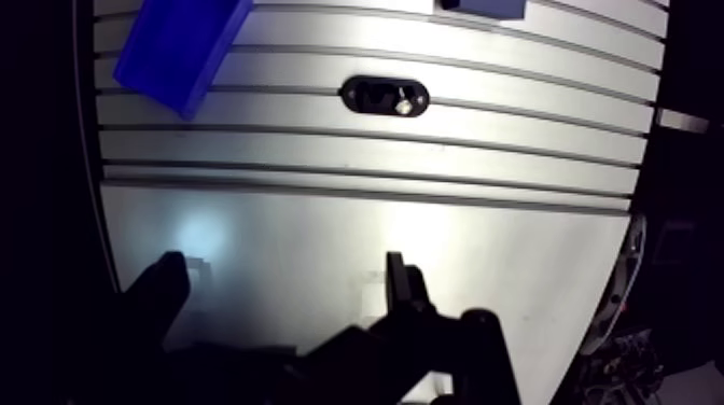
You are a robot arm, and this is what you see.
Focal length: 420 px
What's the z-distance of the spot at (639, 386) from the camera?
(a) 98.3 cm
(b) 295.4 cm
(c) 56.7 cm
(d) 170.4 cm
(d)
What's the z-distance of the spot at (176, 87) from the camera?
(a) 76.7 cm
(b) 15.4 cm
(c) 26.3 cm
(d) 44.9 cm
(d)
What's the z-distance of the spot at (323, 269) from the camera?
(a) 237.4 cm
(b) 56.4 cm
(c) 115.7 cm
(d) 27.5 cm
(b)
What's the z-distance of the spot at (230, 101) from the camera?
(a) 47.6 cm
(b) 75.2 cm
(a)
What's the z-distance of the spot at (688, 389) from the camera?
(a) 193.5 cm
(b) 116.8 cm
(a)
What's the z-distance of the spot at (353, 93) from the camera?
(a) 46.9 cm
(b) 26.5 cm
(a)
